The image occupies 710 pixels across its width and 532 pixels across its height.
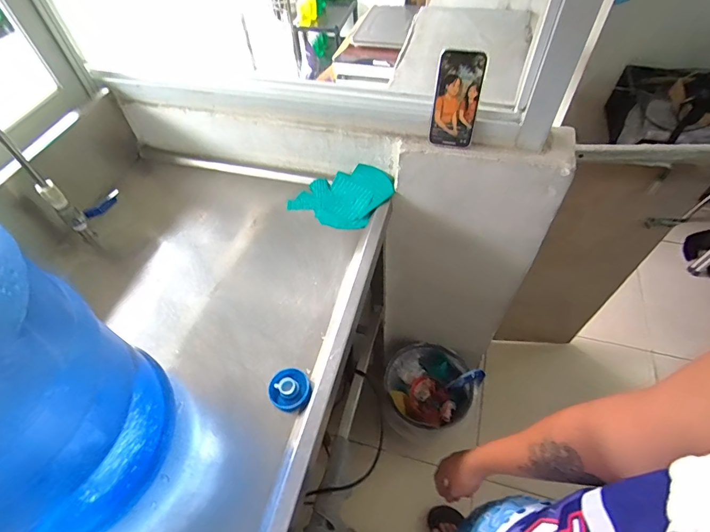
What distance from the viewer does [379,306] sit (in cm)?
105.5

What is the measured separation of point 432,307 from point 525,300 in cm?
35.4

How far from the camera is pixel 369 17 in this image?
1.409m

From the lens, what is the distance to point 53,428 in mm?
396

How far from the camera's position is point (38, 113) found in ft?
2.431

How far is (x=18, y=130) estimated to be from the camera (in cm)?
76.5

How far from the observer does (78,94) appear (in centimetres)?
76.2

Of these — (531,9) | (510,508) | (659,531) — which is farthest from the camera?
(531,9)

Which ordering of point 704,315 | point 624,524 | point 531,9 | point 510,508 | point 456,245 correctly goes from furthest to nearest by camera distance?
point 704,315, point 531,9, point 456,245, point 510,508, point 624,524

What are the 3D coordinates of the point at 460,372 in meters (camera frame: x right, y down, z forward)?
(0.304, 0.308, 1.128)

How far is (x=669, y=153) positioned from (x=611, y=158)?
3.77 inches

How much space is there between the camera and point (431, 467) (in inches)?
47.14

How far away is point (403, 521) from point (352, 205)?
3.137ft

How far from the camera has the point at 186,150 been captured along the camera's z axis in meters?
0.855

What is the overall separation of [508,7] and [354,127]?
76.0 cm

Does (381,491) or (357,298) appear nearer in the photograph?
(357,298)

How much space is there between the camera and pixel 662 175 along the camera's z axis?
778 millimetres

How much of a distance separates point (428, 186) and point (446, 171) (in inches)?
1.76

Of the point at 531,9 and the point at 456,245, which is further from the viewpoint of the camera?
the point at 531,9

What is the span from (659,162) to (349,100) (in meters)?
0.616

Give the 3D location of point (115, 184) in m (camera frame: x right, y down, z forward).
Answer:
(-0.543, -0.185, 0.886)

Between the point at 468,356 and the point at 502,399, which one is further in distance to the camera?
the point at 502,399

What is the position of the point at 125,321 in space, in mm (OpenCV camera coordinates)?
(-368, 89, 627)
